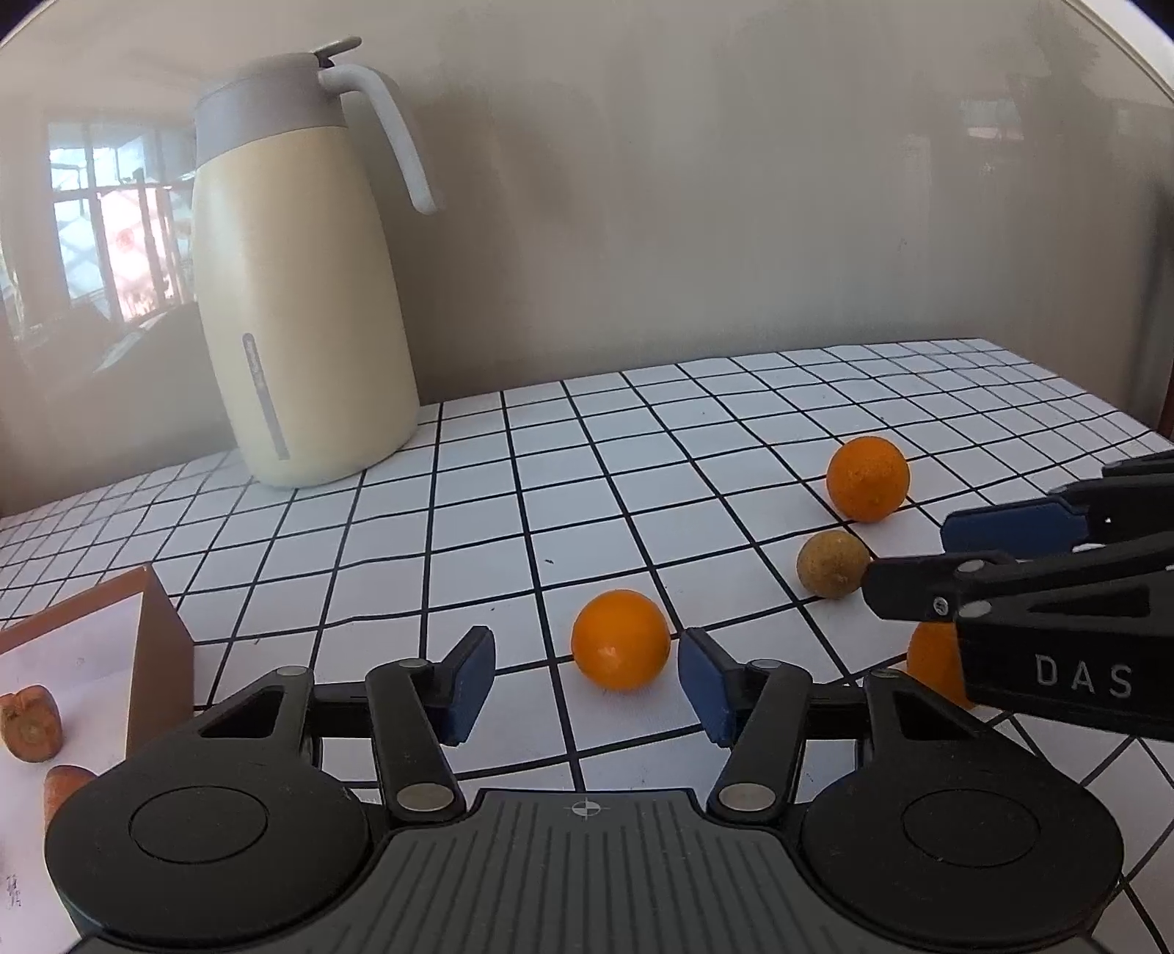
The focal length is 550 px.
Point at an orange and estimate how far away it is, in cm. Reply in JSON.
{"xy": [621, 630], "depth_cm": 16.2}
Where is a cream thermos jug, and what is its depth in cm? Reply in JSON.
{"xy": [295, 282], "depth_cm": 25.6}
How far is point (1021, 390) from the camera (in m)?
0.355
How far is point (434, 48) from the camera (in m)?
0.299
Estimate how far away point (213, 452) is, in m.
0.418
